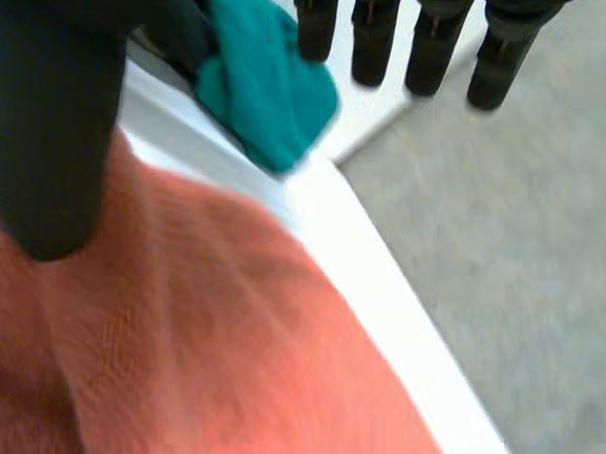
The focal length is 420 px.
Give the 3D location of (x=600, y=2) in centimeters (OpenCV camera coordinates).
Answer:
(48.6, -36.8, 67.2)

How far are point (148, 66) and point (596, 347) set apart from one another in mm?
617

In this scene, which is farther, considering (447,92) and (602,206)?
(447,92)

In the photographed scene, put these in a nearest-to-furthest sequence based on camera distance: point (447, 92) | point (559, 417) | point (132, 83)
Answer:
point (132, 83) → point (559, 417) → point (447, 92)

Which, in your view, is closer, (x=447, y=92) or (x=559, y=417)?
(x=559, y=417)

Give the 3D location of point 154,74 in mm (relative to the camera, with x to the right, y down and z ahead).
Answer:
(-140, -144, 385)

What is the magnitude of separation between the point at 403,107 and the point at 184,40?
1.847 ft

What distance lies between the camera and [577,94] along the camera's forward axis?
0.645 metres

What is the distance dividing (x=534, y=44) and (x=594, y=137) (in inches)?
8.56

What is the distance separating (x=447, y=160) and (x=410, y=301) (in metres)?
0.275

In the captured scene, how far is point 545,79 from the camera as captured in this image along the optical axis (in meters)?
0.685

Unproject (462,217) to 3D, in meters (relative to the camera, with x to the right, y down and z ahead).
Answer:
(0.266, -0.016, 0.691)

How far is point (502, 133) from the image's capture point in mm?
698

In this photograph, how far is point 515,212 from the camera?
0.642 m

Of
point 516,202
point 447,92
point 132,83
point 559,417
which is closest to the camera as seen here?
point 132,83

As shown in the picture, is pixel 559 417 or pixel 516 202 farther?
pixel 516 202

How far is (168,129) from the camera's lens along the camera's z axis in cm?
34.1

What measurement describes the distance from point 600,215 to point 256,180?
1.585 feet

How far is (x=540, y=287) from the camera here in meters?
0.586

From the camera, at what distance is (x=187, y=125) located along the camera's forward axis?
1.230ft

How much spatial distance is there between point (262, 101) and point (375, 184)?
453 mm

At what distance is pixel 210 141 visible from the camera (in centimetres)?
39.3

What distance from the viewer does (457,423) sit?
46.8cm
